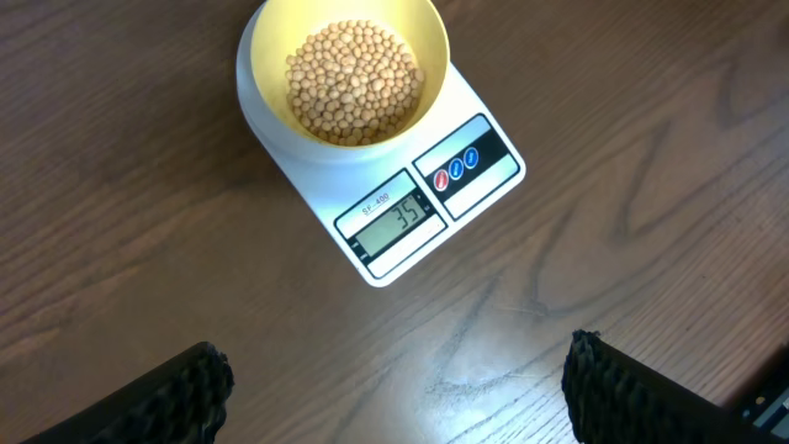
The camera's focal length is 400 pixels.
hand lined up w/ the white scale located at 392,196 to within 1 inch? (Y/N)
N
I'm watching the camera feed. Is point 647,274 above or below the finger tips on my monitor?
Above
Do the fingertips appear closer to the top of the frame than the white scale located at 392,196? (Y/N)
N
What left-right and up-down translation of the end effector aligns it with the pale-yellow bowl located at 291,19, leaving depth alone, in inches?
Left: 2.7 inches; up: 3.0 inches
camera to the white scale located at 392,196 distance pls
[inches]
Roughly 11.6 inches
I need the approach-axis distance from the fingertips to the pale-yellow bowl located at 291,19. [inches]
Roughly 8.6 inches
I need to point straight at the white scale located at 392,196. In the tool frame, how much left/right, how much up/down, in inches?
Left: 0.1 inches; down: 1.6 inches
